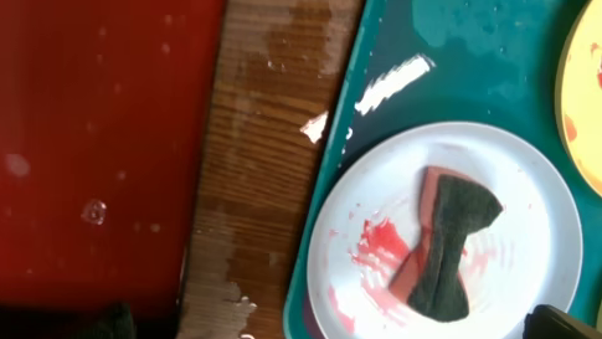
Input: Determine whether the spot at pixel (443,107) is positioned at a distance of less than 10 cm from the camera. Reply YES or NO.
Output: NO.
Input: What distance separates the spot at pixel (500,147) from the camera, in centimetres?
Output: That's 25.8 cm.
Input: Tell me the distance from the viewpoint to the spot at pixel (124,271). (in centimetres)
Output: Looks like 26.3 cm.
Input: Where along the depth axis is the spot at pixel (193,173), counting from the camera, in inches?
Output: It's about 10.2 in away.
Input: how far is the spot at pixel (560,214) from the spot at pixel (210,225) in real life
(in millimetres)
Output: Somewhere around 238 mm.
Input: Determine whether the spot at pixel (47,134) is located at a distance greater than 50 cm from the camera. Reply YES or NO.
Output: NO.
